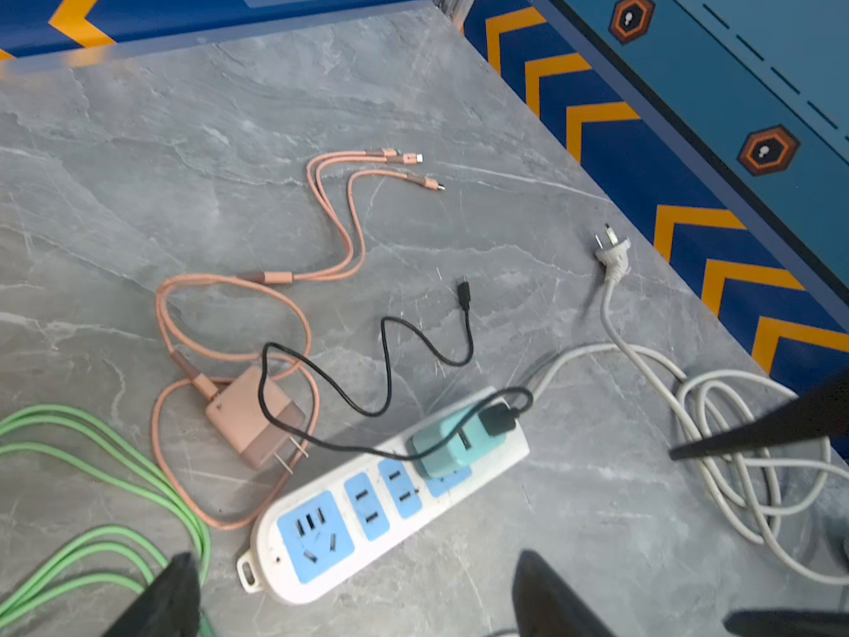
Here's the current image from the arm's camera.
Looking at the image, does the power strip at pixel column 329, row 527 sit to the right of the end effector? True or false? False
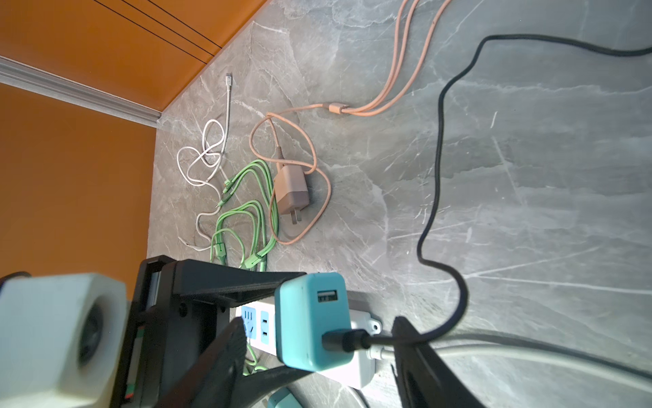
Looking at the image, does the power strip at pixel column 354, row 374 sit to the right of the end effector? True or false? True
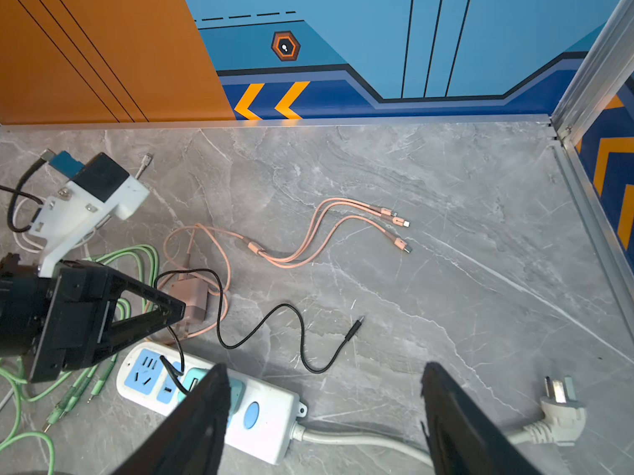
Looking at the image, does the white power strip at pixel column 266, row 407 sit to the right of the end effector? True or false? False
